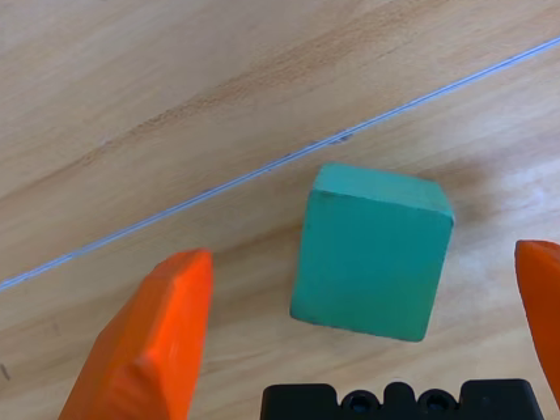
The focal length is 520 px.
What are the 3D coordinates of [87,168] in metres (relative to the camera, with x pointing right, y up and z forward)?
(-0.069, 0.015, 0.193)

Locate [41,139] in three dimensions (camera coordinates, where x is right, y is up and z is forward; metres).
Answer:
(-0.084, 0.025, 0.193)

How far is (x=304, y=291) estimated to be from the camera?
0.482 ft

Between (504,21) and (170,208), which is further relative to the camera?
(170,208)

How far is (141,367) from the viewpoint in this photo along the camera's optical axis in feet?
0.31

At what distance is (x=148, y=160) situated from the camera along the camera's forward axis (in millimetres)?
188

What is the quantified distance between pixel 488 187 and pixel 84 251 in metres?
0.15

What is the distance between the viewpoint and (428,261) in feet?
0.45

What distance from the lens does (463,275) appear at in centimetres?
17.8

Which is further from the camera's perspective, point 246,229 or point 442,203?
point 246,229

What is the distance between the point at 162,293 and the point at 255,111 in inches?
3.31

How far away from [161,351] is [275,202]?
0.302 feet

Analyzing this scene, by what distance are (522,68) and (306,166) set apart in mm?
76

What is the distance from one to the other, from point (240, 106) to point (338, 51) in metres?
0.04

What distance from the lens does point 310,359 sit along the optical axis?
0.20 m

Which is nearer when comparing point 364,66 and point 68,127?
point 364,66

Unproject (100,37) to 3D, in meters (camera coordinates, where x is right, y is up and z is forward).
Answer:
(-0.059, 0.057, 0.179)

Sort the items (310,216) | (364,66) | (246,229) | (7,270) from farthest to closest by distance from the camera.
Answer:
(7,270) > (246,229) > (364,66) > (310,216)

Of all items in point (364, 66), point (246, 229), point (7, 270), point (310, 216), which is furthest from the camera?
point (7, 270)

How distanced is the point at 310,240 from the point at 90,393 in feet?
0.23

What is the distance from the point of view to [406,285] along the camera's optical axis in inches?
5.53

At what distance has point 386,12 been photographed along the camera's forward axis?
0.526ft

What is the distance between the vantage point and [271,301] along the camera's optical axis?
7.65 inches
